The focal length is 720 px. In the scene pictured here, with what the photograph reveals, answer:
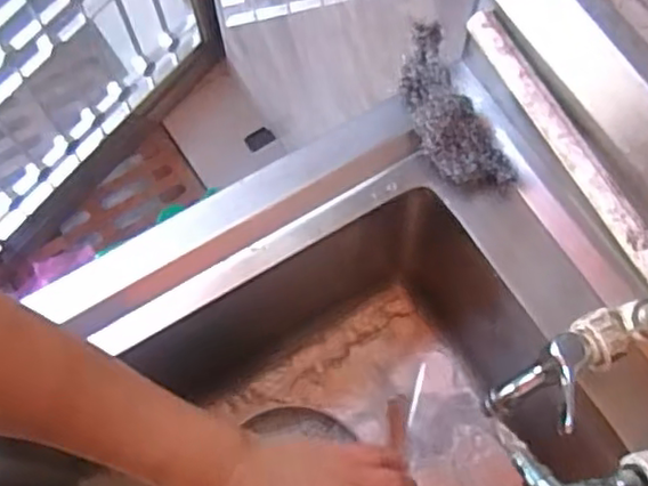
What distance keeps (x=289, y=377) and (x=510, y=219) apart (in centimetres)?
29.4

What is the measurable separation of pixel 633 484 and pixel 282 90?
44.58 inches

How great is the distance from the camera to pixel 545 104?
502mm

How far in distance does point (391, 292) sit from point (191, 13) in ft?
2.845

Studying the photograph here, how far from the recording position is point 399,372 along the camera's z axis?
0.744m

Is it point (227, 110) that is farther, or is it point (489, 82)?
point (227, 110)

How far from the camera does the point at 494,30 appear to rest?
1.697 ft

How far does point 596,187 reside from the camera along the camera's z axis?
1.579 feet

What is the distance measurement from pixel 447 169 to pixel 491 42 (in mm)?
96

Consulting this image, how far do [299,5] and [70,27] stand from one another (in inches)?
19.17

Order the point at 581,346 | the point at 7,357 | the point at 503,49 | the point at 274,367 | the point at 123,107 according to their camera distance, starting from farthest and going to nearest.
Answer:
1. the point at 123,107
2. the point at 274,367
3. the point at 503,49
4. the point at 581,346
5. the point at 7,357

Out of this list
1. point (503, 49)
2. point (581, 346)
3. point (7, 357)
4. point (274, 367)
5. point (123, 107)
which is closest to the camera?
point (7, 357)

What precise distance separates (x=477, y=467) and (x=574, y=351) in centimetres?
30.3

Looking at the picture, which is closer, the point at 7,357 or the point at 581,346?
the point at 7,357

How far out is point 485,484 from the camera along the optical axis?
696 mm

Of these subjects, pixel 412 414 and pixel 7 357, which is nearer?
pixel 7 357

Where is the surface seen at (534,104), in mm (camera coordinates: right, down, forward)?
(147, -95, 503)

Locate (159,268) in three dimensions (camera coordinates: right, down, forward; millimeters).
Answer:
(-124, 20, 549)

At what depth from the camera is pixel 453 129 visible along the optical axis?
1.807ft

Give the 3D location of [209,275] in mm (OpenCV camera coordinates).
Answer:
(-86, 25, 547)

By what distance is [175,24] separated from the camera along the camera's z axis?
1378 millimetres

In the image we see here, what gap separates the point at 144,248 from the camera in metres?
0.556

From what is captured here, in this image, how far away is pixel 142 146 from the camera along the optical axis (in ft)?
4.972
